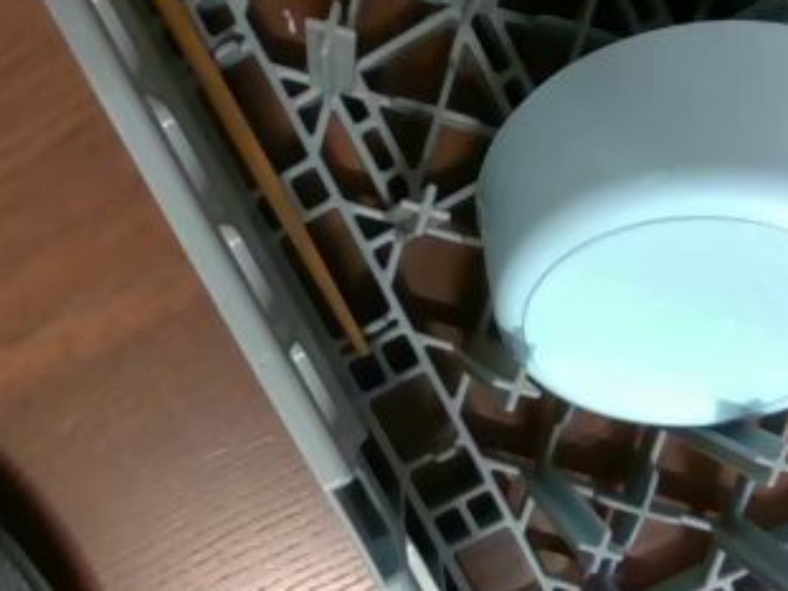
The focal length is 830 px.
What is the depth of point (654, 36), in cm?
19.8
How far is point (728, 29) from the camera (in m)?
0.192
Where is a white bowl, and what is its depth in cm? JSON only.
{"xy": [705, 176], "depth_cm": 18.4}
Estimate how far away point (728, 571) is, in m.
0.308
